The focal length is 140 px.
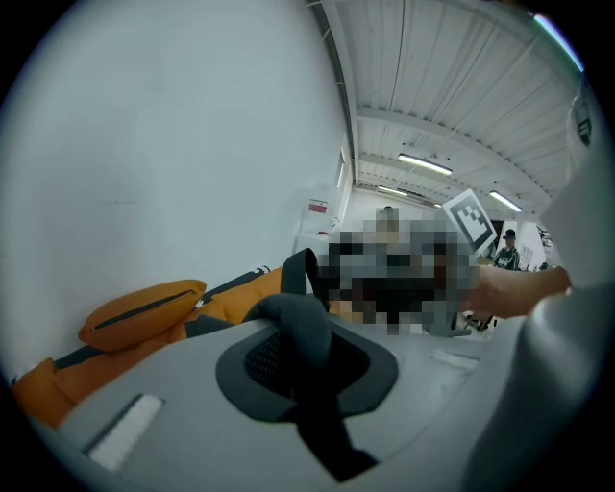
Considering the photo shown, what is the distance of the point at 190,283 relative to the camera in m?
0.357

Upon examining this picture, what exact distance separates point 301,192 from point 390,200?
5.556 meters

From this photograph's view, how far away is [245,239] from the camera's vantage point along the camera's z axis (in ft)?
2.378

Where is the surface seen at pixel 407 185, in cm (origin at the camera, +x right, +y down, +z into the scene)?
(365.6, -208.3, 436.8)

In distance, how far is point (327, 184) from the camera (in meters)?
1.218

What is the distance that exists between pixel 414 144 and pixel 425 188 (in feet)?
8.768

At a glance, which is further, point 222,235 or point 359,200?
point 359,200

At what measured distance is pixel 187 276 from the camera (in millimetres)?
448

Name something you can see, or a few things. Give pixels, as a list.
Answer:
- dark backpack strap (300, 328)

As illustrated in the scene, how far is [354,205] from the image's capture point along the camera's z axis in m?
5.795

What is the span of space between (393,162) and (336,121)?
8.354 feet

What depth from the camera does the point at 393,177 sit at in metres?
4.234

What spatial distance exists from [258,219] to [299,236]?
0.574 meters

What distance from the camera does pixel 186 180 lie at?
0.366m

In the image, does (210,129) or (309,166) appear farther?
(309,166)

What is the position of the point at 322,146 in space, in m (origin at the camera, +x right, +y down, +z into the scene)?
(0.178, -1.043, 1.375)

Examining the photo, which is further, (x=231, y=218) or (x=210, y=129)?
(x=231, y=218)

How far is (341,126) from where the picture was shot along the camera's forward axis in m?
1.882
